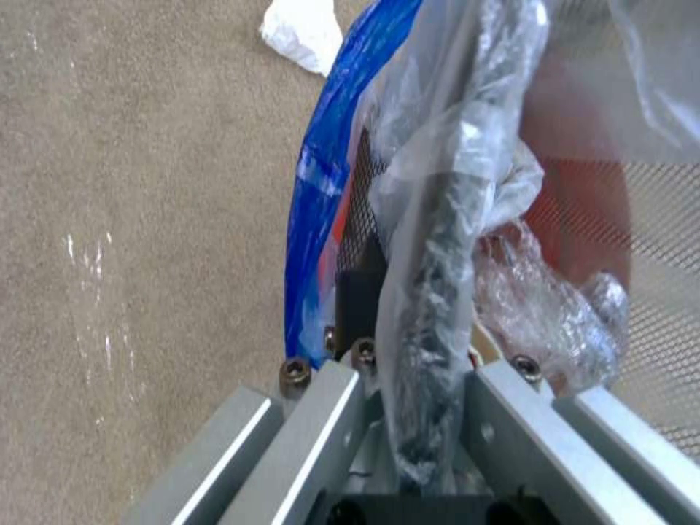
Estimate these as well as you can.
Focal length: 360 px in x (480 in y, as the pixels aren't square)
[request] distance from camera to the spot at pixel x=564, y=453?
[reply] About 6.7cm.
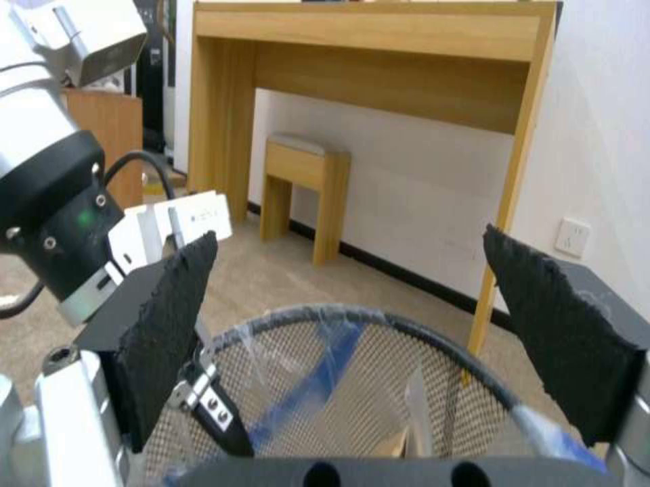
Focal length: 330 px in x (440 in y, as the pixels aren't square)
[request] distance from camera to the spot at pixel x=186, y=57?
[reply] About 220.7cm.
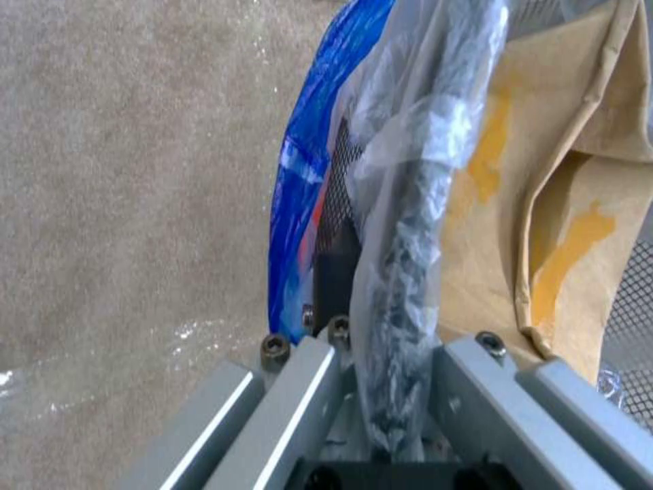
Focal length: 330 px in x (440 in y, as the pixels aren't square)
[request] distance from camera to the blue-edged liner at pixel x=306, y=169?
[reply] About 16.9cm.
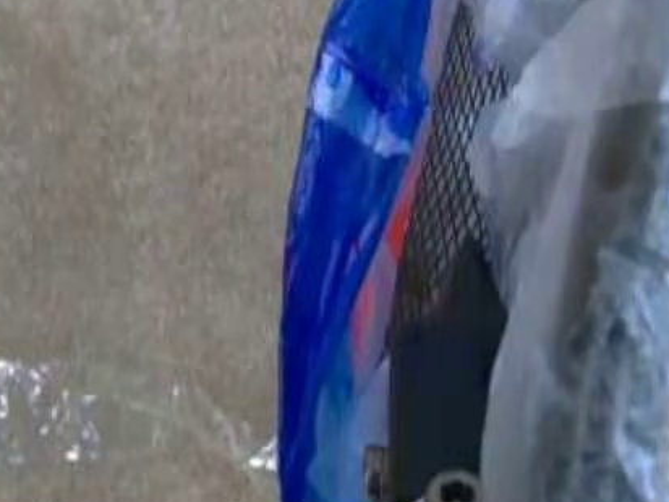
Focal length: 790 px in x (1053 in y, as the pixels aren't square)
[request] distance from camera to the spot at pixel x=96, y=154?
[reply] About 48.6cm.
